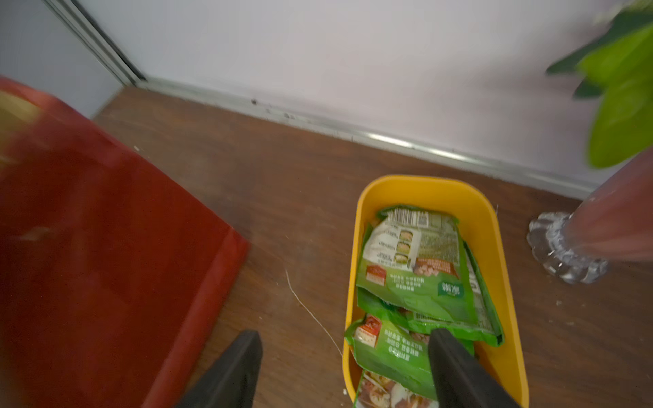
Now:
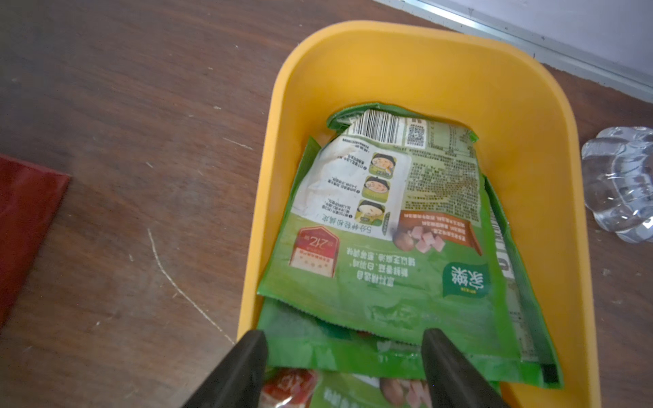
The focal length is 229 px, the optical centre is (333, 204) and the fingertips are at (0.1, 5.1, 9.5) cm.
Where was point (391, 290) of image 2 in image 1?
[412, 292]
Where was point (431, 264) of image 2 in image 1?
[432, 282]
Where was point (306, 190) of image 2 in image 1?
[368, 248]
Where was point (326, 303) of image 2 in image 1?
[380, 293]
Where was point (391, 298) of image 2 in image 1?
[413, 295]
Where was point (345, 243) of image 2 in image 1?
[389, 272]
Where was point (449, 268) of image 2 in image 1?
[441, 283]
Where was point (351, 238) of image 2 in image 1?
[392, 270]
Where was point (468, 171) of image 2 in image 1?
[452, 238]
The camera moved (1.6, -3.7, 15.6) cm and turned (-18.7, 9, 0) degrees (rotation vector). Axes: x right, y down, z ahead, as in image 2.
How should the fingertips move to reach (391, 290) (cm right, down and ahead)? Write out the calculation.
Same point in image 1: (412, 292)
Lens distortion: small
With the camera's turn undone = (412, 292) rotated by (18.7, -9, 0) degrees = (370, 211)
Shift in y = 211 - 290 = -79 px
Pixels from centre = 211 - 204 = 7 px
Depth = (focal length * move down - pixels from centre * move ahead) / shift = (229 * (-3.7) - 7 * 15.6) / (-79) = (-847.3 - 109.2) / (-79) = -956.5 / (-79) = 12.1 cm
Right of the camera ~ 3.1 cm
Down from the camera ~ 4.2 cm
From the fingertips = (right, down, depth) - fingertips = (3.1, 4.2, 12.1) - (0.1, 5.1, 9.5) = (3.0, -0.9, 2.6) cm
Between the fingers? no
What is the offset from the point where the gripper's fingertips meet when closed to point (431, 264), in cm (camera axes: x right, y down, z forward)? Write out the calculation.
Same point in image 1: (432, 282)
Lens distortion: small
With the camera's turn undone = (432, 282) rotated by (18.7, -9, 0) degrees = (388, 202)
Shift in y = 202 - 264 = -62 px
Pixels from centre = 202 - 204 = -2 px
Depth = (focal length * move down - pixels from centre * move ahead) / shift = (229 * (-3.7) - (-2) * 15.6) / (-62) = (-847.3 - (-31.2)) / (-62) = -816.1 / (-62) = 13.2 cm
Right of the camera ~ 5.6 cm
Down from the camera ~ 3.2 cm
From the fingertips = (right, down, depth) - fingertips = (5.6, 3.2, 13.2) - (0.1, 5.1, 9.5) = (5.5, -1.9, 3.7) cm
Between the fingers? no
